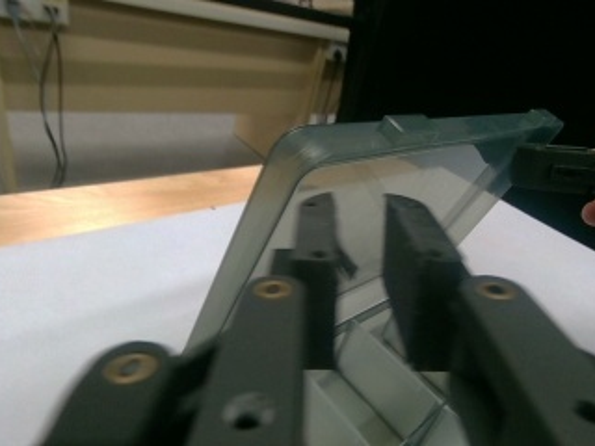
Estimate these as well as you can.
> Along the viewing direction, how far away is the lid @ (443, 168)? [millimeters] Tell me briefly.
About 183 mm.
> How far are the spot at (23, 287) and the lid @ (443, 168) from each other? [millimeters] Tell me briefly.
Looks like 252 mm.
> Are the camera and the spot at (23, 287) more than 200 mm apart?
Yes.
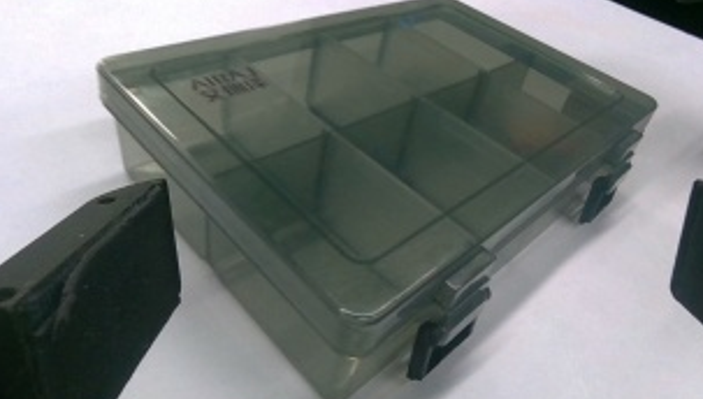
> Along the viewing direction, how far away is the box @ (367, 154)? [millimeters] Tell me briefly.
About 169 mm.
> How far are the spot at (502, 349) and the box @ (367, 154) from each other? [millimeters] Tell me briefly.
Looks like 80 mm.
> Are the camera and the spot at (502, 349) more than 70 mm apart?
Yes.
